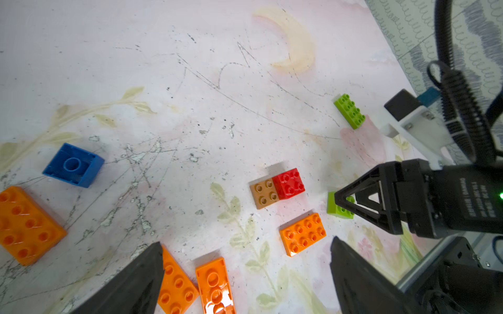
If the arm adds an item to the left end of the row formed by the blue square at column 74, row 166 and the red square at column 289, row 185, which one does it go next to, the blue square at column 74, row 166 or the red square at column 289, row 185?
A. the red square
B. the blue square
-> B. the blue square
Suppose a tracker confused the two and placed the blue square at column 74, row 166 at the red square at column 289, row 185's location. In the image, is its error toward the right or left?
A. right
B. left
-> A. right
